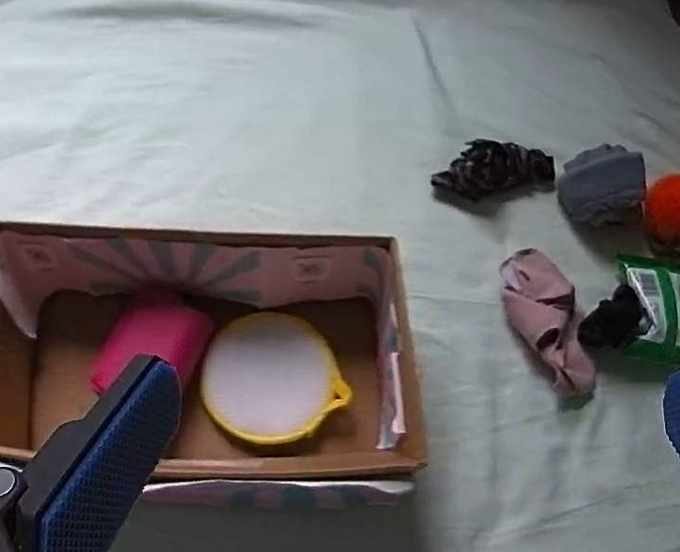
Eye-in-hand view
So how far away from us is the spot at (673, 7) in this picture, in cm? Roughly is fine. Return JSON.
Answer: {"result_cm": 81}
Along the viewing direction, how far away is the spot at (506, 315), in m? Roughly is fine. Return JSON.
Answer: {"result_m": 0.48}
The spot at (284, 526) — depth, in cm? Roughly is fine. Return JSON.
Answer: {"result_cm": 40}
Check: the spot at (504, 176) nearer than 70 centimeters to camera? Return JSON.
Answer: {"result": true}
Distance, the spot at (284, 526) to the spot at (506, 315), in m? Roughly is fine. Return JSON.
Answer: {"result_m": 0.25}
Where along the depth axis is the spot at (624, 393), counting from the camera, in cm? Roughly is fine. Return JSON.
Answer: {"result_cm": 45}
